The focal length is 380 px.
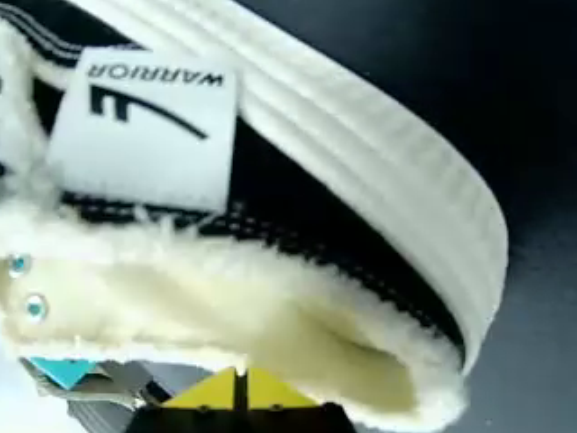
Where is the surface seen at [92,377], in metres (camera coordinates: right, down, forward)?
(-1.143, 0.977, 1.896)

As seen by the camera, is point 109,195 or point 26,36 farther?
point 26,36

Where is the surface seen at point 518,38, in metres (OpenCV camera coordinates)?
(0.049, -0.036, 0.061)

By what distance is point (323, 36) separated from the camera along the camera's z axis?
8.6 centimetres

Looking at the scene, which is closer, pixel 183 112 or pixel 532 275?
pixel 183 112

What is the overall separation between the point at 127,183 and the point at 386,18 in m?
0.065

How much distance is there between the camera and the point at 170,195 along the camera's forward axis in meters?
0.060

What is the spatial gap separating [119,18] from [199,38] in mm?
23

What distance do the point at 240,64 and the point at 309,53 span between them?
0.058 ft

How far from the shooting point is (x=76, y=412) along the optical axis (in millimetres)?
2406

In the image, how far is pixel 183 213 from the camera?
6.0 centimetres

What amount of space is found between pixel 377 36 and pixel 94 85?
6.3 cm

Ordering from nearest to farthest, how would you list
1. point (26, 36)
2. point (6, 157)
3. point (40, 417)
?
point (6, 157)
point (26, 36)
point (40, 417)

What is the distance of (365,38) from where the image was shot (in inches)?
3.19

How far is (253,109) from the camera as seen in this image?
0.241 feet

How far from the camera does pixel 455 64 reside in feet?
0.240

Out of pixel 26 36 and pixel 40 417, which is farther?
pixel 40 417

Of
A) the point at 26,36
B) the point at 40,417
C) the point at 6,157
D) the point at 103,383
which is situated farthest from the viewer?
the point at 40,417

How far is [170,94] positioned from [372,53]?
0.048 meters

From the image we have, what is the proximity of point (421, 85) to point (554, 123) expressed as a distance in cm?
3.3

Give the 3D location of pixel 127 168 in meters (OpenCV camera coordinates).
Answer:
(-0.027, -0.008, 0.060)

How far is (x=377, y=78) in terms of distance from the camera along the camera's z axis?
8.6 centimetres

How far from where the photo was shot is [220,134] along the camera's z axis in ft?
0.218
